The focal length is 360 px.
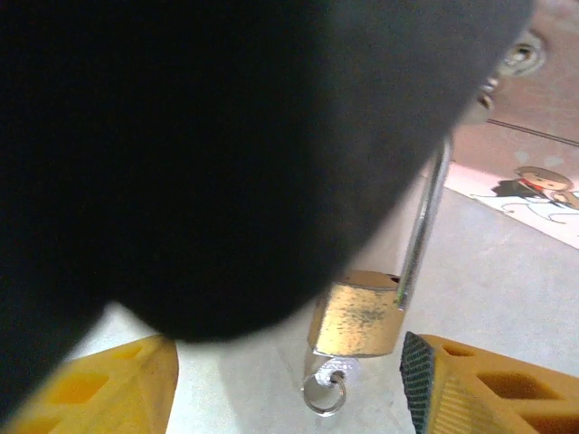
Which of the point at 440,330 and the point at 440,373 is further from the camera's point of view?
the point at 440,330

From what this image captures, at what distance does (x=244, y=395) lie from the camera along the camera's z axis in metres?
0.13

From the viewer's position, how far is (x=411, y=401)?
85 mm

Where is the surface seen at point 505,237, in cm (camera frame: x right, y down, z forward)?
(8.2, 0.7, 13.2)

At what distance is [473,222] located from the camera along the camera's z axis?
5.26 inches

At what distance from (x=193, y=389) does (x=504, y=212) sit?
0.13 meters

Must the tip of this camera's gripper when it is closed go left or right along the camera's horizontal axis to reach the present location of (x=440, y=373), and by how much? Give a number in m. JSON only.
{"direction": "right", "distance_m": 0.029}

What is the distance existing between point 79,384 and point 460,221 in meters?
0.13

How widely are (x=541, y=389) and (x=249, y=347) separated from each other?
9.0cm

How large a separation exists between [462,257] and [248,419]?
97 millimetres

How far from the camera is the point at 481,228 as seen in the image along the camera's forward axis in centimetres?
13.3

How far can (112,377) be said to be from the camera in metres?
0.07

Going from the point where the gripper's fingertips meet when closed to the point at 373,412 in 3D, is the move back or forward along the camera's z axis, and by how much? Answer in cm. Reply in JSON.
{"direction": "forward", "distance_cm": 3.0}

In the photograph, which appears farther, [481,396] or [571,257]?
[571,257]

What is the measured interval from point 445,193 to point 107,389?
12.6 centimetres

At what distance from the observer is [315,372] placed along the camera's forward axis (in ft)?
0.41

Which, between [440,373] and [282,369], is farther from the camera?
[282,369]

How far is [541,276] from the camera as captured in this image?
129 mm

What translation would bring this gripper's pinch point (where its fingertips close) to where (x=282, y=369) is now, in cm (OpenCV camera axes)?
(-0.2, 1.9, 3.4)

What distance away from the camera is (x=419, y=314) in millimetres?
128

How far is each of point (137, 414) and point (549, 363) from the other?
13.4 cm

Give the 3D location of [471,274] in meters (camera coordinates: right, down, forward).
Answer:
(0.069, 0.021, 0.130)

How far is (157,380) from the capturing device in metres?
0.08

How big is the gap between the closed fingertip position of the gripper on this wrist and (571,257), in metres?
0.11

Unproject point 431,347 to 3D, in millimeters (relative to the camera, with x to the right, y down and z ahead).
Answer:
(32, 28, 77)
